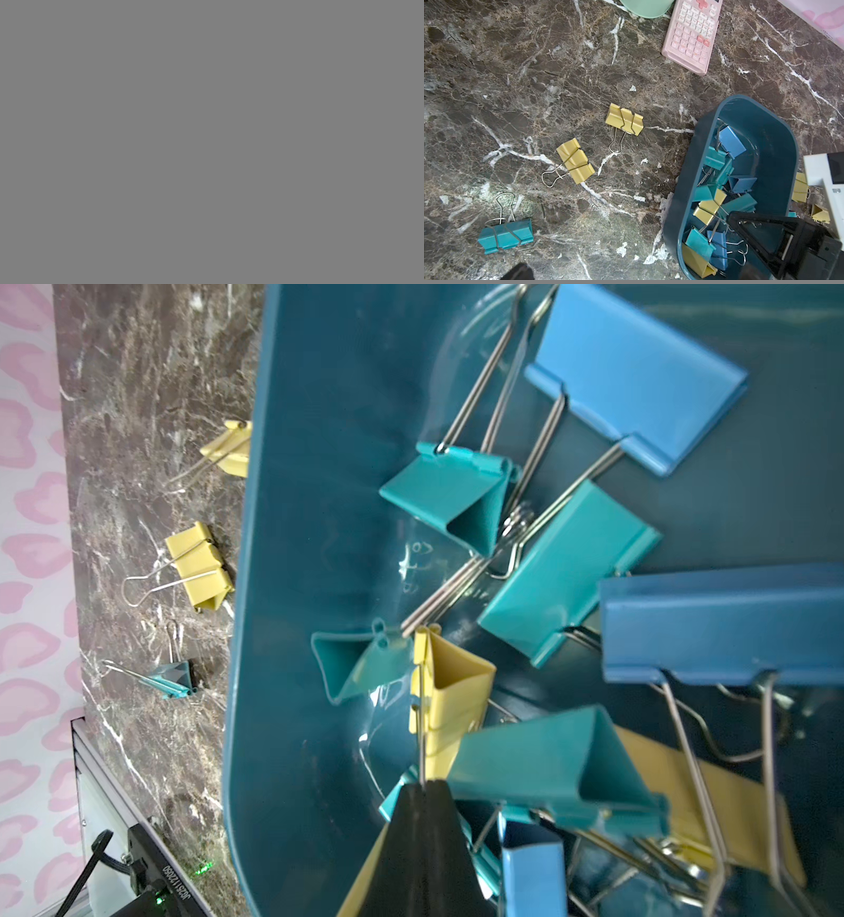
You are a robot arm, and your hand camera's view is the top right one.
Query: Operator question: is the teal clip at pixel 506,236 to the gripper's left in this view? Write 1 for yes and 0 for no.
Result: 1
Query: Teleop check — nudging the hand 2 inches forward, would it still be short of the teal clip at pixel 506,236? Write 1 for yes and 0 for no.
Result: 1
